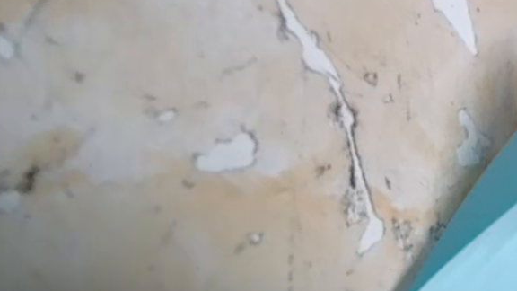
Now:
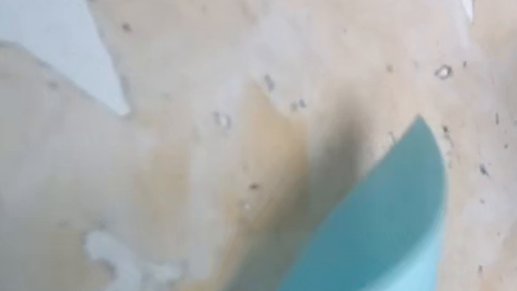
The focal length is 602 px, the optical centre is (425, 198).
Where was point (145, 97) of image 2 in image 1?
[483, 47]
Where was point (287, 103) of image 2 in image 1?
out of view
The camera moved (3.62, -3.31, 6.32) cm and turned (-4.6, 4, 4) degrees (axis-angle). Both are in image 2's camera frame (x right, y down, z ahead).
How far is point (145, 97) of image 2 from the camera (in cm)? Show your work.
In image 1: (483, 47)
Lens distortion: small, but non-square pixels can throw off triangulation
Depth ≈ 7.6 cm
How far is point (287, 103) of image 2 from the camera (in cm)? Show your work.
In image 1: out of view, so can't triangulate
Depth ≈ 9.1 cm
